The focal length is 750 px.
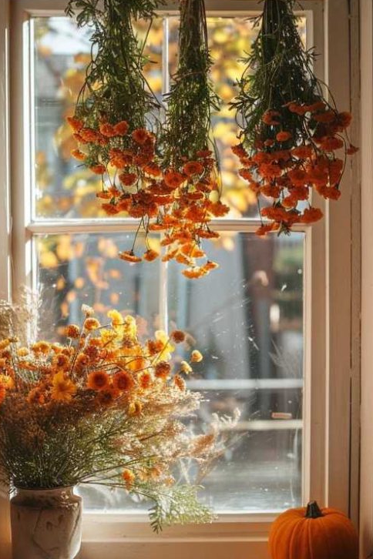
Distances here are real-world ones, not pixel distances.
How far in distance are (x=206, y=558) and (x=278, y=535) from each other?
0.26 meters

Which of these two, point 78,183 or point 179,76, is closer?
point 179,76

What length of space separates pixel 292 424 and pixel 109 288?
60 cm

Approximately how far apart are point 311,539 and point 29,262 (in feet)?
3.18

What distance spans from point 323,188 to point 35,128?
84 cm

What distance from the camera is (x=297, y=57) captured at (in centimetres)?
165

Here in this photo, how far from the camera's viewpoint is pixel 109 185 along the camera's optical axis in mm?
1922

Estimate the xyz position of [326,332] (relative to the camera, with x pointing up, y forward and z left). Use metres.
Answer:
(-0.14, 1.94, -0.36)

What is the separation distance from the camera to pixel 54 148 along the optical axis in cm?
195

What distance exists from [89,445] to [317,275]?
0.72 meters

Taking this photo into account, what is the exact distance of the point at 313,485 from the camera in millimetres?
1955

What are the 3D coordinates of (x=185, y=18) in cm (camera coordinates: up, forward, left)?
(58, 164, 0)

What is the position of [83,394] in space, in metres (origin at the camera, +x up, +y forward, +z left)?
(-0.26, 1.67, 0.23)

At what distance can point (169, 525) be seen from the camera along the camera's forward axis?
1910 millimetres

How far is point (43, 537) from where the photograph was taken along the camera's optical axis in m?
1.77

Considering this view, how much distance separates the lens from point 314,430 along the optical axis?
194cm

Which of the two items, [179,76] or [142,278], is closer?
[179,76]

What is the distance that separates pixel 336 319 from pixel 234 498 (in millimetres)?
542

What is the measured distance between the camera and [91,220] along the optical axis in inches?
76.6

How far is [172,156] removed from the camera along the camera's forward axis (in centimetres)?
165

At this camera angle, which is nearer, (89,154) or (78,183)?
(89,154)
